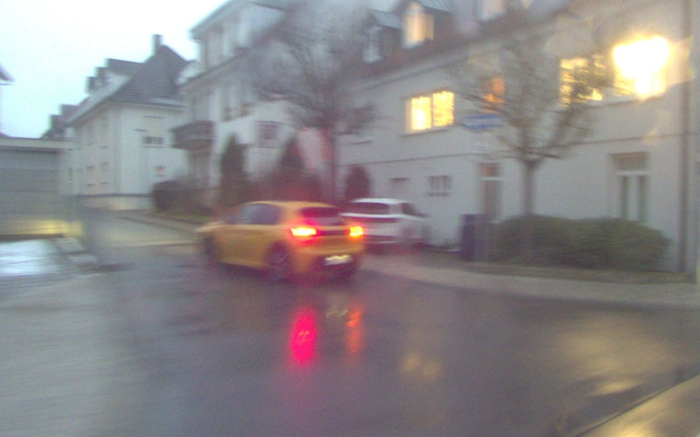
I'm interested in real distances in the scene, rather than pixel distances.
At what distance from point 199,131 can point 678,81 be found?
20705 millimetres

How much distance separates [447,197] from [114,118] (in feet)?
88.5

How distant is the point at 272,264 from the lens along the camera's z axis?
33.5ft

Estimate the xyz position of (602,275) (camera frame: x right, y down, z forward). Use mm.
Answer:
(5092, 1100, 11636)

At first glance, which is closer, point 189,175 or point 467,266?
point 467,266

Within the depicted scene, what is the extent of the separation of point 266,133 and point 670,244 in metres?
11.7

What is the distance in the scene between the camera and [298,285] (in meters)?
9.55

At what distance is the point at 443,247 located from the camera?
17067 millimetres

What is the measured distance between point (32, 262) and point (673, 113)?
549 inches

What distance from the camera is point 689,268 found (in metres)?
12.6

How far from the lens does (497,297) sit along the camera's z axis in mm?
9313

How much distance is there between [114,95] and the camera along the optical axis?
37.0 m

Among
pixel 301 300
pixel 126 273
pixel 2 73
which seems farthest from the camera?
pixel 2 73

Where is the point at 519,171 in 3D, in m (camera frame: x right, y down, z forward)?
(4.89, -1.31, 16.63)

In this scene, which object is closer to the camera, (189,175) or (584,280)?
(584,280)

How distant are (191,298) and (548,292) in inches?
233

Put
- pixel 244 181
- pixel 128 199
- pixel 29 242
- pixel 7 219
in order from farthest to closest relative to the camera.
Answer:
pixel 128 199 → pixel 244 181 → pixel 7 219 → pixel 29 242

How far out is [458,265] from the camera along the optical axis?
41.8 feet

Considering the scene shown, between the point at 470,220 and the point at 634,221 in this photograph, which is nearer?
the point at 634,221

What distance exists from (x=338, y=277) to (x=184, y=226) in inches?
547

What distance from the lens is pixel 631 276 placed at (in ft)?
38.2

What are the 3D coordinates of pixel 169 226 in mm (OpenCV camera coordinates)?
(-7562, 324, 23364)

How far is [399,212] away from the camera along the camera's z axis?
15.2 metres
